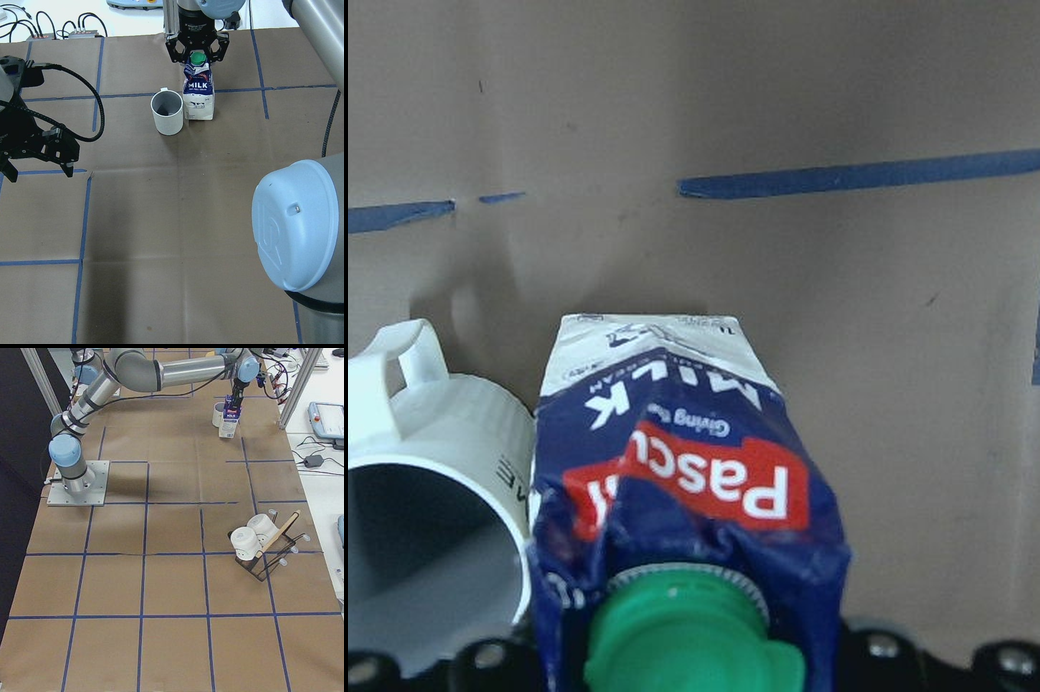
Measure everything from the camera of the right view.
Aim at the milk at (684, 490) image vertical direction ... Up.
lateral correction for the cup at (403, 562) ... 0.098 m left.
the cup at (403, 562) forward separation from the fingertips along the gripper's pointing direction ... 0.097 m.
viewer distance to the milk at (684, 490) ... 0.131 m.
